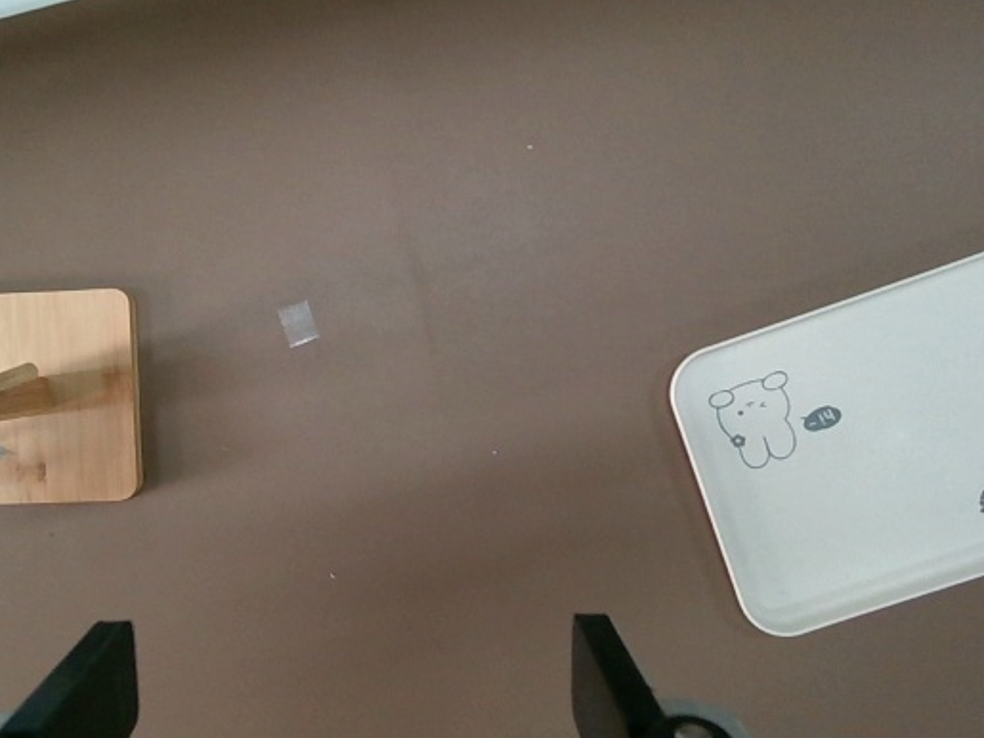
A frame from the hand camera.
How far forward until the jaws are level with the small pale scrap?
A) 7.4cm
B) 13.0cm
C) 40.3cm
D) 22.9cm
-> C) 40.3cm
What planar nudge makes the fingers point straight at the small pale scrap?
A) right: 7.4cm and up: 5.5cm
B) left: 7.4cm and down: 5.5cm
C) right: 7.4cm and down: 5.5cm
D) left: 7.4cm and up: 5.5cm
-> D) left: 7.4cm and up: 5.5cm
